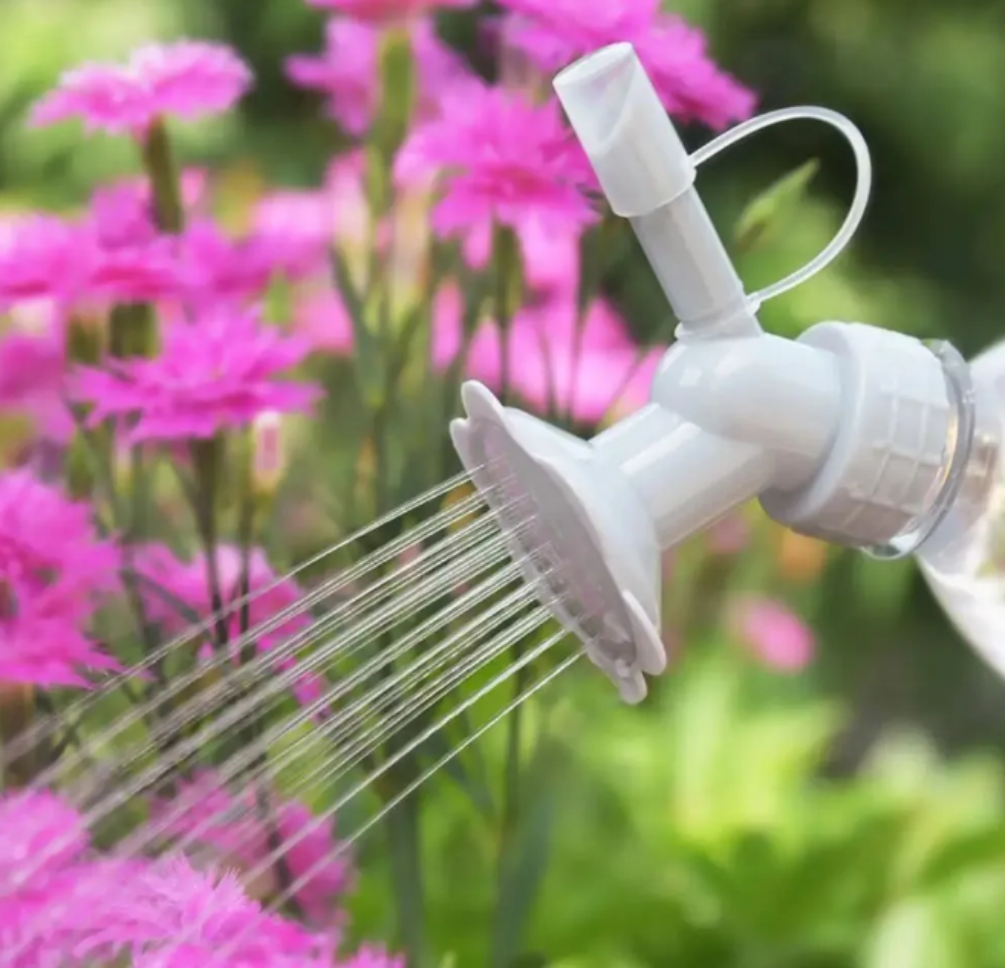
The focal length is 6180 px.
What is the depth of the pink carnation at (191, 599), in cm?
98.3
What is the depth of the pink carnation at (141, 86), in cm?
99.6
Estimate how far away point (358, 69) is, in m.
1.059
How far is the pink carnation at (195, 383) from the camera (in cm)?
95.0
